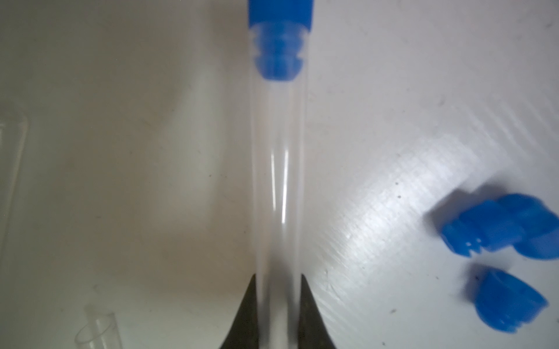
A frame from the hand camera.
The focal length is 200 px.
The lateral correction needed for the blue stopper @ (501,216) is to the right.
